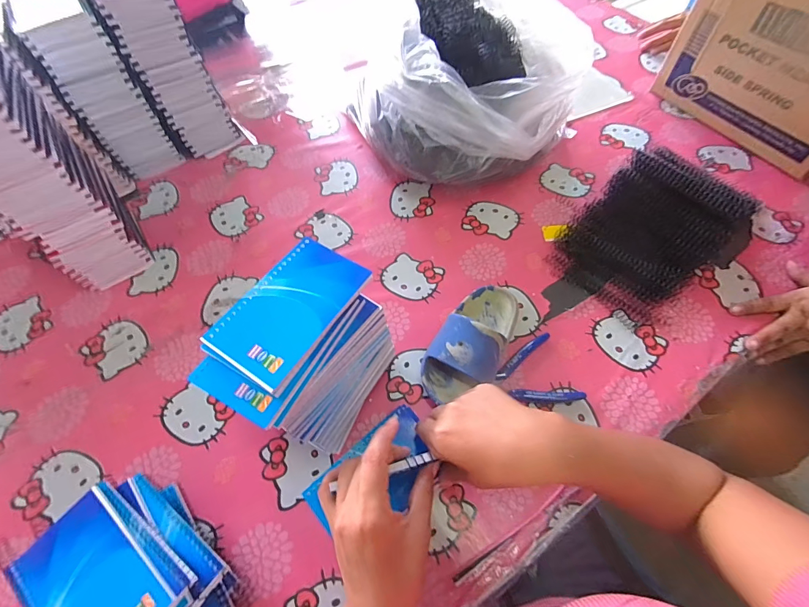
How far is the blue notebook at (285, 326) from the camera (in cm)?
33.4
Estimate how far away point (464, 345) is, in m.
0.431
